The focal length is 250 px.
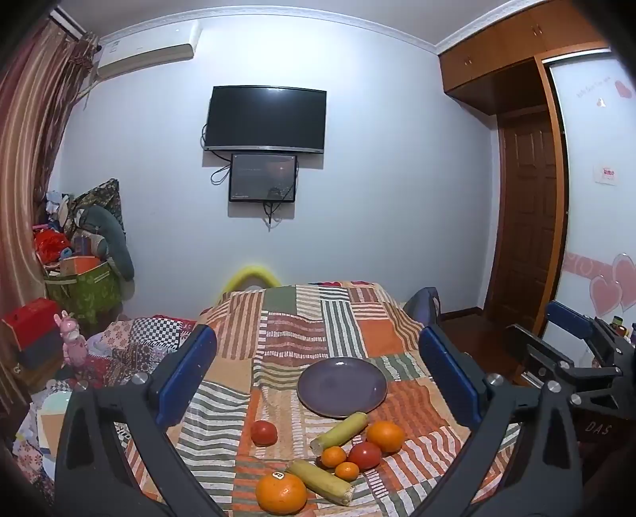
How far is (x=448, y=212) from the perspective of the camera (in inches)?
69.55

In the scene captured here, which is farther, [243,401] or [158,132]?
[158,132]

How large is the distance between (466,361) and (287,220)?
1.46 meters

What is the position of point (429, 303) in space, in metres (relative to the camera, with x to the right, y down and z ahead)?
(0.791, 0.331, 1.589)

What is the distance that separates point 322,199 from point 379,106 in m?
0.81

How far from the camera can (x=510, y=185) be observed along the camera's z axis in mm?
1638

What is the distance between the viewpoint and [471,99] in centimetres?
149.0

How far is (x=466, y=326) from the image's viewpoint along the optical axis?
6.118 ft

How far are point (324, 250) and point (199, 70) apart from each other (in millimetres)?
1535

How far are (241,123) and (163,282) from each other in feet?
3.69

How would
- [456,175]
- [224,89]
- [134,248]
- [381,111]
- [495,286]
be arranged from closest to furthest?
[224,89] → [134,248] → [381,111] → [456,175] → [495,286]

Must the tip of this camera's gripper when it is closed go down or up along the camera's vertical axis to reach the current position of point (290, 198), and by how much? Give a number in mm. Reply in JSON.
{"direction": "up", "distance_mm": 373}

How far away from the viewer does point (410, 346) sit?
0.65 metres

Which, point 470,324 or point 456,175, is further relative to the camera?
point 470,324

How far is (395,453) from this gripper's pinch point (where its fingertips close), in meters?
0.34

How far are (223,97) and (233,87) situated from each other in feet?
0.30

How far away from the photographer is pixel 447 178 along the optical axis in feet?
5.59

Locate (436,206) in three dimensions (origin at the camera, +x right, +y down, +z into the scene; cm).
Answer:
(92.3, -38.8, 172.8)

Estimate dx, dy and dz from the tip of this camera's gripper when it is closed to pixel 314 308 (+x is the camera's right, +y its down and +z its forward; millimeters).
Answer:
(-13, 136, 663)

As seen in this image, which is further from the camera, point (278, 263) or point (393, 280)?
point (393, 280)

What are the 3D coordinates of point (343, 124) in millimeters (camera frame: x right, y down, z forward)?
(162, -872, 1440)

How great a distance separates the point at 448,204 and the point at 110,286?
252.1cm

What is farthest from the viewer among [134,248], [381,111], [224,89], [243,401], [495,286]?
[495,286]

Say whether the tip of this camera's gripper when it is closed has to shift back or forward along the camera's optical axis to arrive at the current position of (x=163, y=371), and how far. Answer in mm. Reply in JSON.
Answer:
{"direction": "back", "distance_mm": 58}

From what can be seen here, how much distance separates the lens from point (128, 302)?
1.33 metres

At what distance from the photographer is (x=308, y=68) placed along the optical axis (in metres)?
1.30

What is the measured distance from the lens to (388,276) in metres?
1.75
